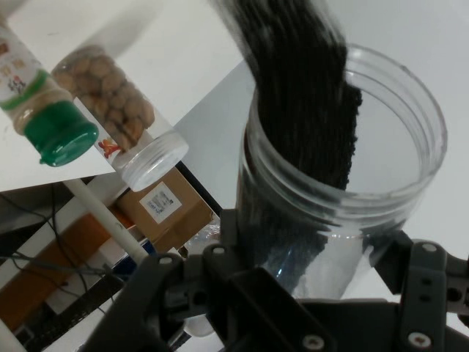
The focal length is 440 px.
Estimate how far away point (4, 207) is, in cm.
148.2
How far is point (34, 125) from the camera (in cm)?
25.1
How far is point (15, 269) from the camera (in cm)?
137.4
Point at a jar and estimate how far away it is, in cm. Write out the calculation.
Position in the image: (103, 92)
Edge pixels: (64, 58), (165, 173)
Apparent size = sqrt((165 - 64)**2 + (173 - 58)**2) = 153 px
Real size ~ 12.9 cm
Depth = focal length * real size / apparent size = 440 * 12.9 / 153 = 37.1 cm
